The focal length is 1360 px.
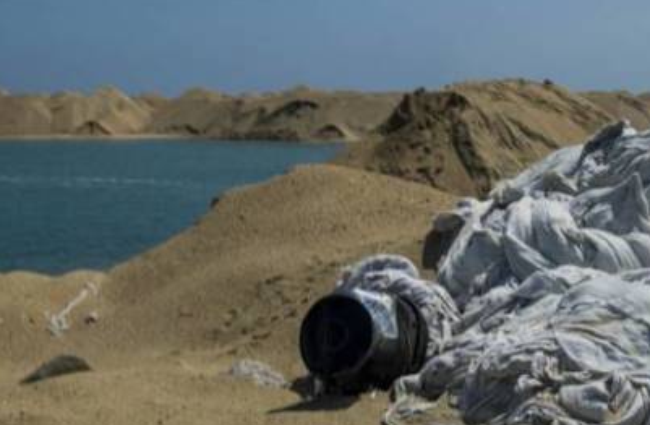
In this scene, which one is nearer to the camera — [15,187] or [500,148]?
[500,148]

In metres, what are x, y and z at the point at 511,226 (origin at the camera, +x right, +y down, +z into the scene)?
(1.16, 0.09, 8.46)

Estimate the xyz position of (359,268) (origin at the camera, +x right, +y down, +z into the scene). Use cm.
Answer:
(23, 37, 900)

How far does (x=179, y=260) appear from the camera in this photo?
1166 cm

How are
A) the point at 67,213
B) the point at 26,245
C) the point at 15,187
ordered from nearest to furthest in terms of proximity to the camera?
the point at 26,245
the point at 67,213
the point at 15,187

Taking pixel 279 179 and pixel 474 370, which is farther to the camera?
pixel 279 179

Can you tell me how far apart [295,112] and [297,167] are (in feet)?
195

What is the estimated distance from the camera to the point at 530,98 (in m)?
23.4

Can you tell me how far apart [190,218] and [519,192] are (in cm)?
2072

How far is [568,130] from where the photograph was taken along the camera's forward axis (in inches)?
901

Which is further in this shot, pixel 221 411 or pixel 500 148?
pixel 500 148

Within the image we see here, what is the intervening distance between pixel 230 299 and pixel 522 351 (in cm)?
389

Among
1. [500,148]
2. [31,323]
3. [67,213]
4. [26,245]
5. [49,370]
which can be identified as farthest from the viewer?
[67,213]

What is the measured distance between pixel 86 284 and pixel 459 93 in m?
9.96

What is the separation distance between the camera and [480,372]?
22.4 feet

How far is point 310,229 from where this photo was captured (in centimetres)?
1150

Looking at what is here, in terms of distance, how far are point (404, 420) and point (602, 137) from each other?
319cm

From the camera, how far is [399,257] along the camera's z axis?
30.0 ft

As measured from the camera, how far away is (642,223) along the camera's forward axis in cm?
811

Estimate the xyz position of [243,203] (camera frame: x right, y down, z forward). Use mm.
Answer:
(-708, -80, 12297)

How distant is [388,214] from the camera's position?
38.1 ft

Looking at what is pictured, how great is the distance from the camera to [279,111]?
242 feet

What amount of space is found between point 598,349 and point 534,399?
410 millimetres
